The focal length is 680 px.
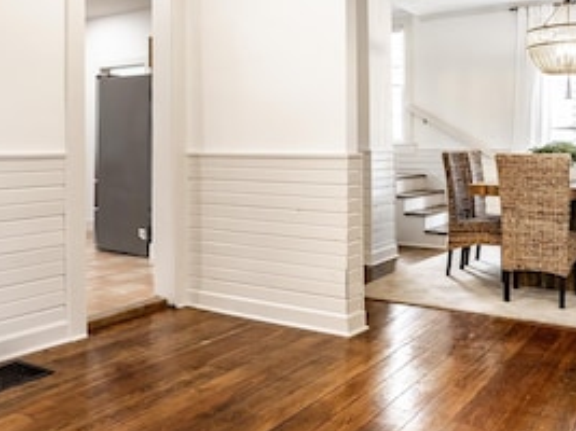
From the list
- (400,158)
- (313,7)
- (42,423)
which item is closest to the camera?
(42,423)

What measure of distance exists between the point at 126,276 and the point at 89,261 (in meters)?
0.80

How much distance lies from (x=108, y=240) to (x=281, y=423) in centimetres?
399

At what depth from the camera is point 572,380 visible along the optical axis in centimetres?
324

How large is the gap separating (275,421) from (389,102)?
3.94 m

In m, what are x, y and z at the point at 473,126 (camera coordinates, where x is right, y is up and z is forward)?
(2.00, 1.01, 7.75)

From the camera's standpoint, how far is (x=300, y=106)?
12.7 ft

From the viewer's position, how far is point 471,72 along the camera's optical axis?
7711 millimetres

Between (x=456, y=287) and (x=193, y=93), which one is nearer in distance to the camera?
(x=193, y=93)

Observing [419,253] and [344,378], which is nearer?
[344,378]

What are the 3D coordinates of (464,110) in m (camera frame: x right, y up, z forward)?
(1.92, 1.19, 7.78)

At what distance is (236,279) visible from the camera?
417cm

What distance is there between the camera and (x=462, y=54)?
7739mm

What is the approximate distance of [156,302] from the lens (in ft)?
13.7

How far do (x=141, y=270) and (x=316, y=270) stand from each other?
6.32 feet

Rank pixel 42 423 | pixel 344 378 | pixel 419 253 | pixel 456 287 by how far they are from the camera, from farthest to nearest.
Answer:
1. pixel 419 253
2. pixel 456 287
3. pixel 344 378
4. pixel 42 423

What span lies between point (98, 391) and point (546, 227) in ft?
9.94

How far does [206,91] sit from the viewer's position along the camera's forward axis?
13.8ft

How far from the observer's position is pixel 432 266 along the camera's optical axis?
5.83 metres

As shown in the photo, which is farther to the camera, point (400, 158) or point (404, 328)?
point (400, 158)

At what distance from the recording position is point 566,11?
23.1 feet

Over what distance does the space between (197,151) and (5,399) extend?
2004 millimetres

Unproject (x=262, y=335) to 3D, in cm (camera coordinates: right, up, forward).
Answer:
(-16, -64, 378)
